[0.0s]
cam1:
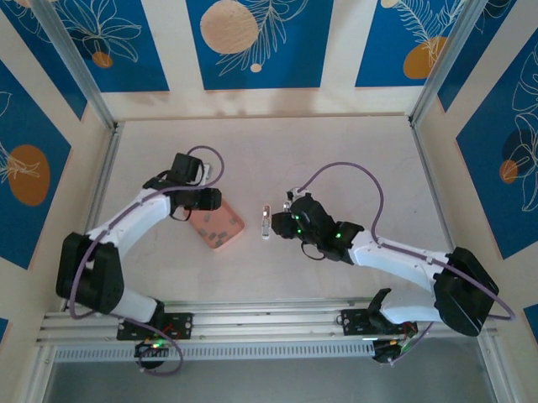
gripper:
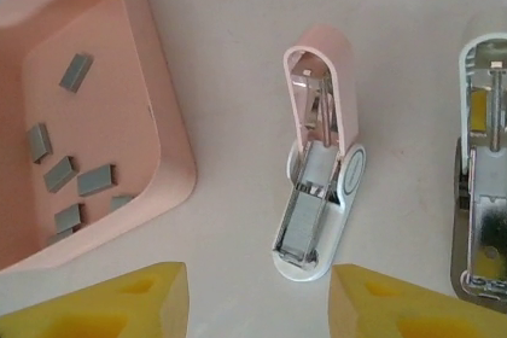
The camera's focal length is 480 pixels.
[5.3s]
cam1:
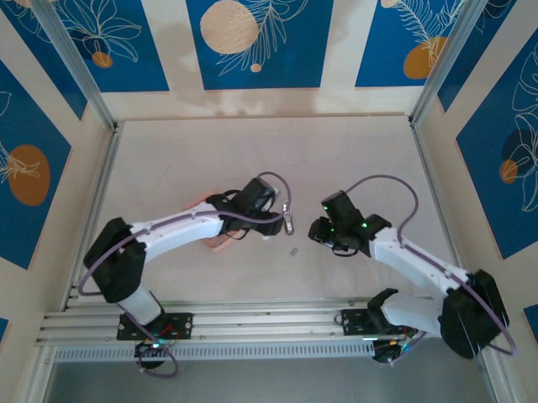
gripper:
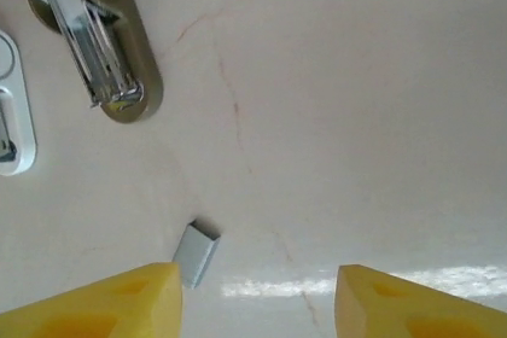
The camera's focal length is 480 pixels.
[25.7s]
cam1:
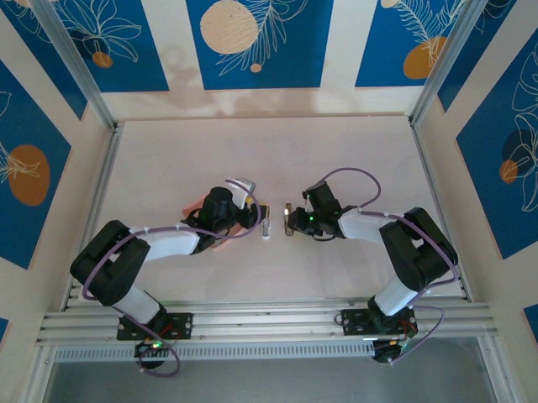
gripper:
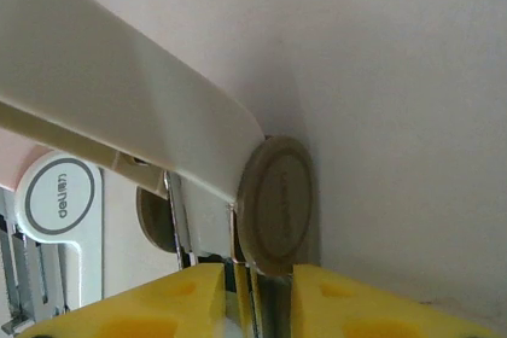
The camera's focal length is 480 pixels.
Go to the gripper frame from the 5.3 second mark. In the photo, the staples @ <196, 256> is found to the left of the gripper.
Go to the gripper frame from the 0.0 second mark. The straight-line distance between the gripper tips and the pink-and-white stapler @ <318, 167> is 11.7 cm.
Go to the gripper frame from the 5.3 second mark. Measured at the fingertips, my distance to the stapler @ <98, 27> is 11.6 cm.
